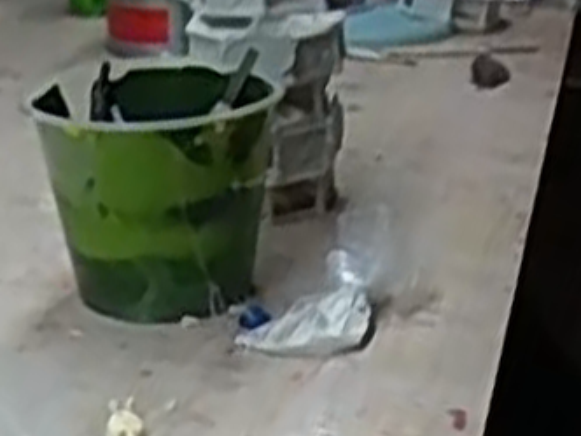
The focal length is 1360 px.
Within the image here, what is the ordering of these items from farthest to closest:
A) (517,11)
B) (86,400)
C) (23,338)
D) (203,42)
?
(517,11), (203,42), (23,338), (86,400)

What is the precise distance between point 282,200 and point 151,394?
0.304 meters

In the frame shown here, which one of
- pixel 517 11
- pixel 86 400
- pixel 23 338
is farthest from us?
pixel 517 11

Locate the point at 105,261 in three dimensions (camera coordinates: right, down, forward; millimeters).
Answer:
(-114, 27, 835)

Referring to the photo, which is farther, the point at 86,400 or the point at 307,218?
the point at 307,218

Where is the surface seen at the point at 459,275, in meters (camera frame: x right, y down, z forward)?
(0.115, 0.040, 0.938)

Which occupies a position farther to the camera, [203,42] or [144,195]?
[203,42]

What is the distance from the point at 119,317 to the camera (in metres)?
0.850

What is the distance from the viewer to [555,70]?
1360mm

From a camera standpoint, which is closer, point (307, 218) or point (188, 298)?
point (188, 298)

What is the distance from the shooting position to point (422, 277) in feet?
2.888

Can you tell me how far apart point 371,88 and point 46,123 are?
1.712ft

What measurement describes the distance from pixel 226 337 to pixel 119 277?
77 millimetres

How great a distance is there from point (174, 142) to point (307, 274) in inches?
6.87

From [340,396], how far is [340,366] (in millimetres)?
41

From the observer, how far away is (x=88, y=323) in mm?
848

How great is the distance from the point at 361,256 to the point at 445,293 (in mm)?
62

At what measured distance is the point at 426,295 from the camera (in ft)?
2.853

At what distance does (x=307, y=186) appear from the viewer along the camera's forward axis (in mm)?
1003

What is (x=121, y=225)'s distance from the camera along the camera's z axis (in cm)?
81.1

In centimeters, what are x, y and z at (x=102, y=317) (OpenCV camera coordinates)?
(-11.8, 6.3, 85.2)

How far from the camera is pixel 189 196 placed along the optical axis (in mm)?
788

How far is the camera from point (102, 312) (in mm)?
858
